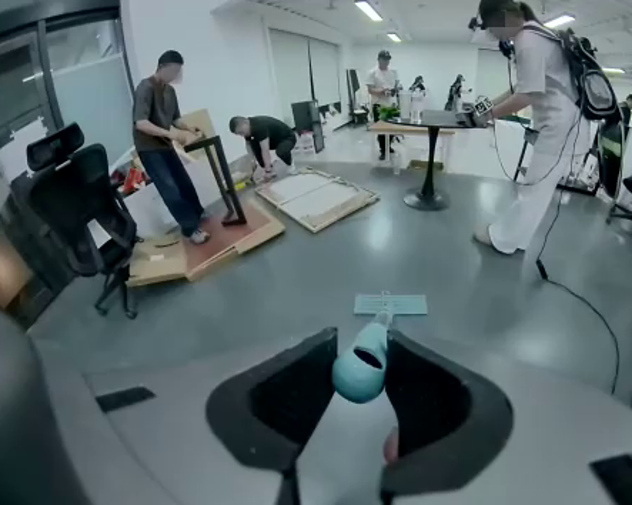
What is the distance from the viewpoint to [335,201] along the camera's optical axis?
1.71 meters

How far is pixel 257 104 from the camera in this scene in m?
2.77

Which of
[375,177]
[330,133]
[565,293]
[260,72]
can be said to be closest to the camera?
[565,293]

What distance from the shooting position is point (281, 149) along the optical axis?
2200mm

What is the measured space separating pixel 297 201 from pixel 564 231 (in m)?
2.19

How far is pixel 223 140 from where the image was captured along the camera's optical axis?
100.47 inches

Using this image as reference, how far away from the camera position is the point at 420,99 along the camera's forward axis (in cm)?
94.6

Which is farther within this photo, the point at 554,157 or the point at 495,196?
the point at 495,196

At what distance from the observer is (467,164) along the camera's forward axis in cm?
200.6

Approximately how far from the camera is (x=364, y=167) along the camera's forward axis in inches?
92.77

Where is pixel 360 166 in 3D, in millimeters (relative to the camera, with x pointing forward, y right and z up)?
(2426, 508, 1043)

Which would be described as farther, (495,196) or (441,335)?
(495,196)

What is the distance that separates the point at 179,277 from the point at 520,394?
1.81 meters

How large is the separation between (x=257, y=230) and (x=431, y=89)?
5242mm

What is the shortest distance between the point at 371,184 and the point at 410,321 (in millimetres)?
1453

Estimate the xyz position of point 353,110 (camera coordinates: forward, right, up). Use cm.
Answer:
(483.0, 82.2, 368.7)

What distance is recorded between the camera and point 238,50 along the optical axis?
2173mm

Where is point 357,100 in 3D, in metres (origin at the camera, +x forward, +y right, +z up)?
(4.714, 0.914, 3.947)

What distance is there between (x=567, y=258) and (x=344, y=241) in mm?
1470

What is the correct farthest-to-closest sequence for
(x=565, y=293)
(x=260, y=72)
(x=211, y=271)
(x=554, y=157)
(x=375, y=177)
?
(x=260, y=72) → (x=375, y=177) → (x=211, y=271) → (x=565, y=293) → (x=554, y=157)

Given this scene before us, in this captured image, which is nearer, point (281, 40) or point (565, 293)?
point (565, 293)

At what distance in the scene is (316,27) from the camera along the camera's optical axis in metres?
3.00

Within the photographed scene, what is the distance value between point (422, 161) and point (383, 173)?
1.815 ft
